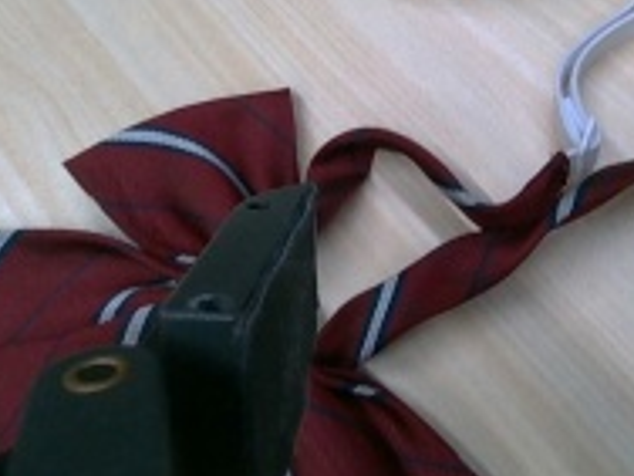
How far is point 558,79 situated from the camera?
180 mm

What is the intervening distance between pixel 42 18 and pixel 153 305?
10.4 centimetres

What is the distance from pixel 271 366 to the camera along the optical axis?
7.9 cm

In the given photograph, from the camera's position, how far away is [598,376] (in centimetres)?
16.5

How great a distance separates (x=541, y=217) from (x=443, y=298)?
0.03 meters

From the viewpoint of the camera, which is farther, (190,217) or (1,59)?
(1,59)

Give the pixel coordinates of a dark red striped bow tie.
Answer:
(55,292)

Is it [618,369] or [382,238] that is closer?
[618,369]

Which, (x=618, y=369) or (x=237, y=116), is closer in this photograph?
(x=618, y=369)

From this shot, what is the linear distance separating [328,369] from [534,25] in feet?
0.35

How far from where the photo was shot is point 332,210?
0.19 metres

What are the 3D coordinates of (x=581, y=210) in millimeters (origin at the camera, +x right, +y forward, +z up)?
(60, 160, 6)

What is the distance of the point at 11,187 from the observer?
213 mm

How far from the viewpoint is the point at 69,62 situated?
0.22 meters

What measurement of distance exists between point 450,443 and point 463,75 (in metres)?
0.10

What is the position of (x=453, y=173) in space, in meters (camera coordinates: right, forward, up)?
(0.036, 0.187, 0.017)

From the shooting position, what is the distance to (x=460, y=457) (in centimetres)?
16.0

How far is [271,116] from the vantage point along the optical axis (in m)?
0.20
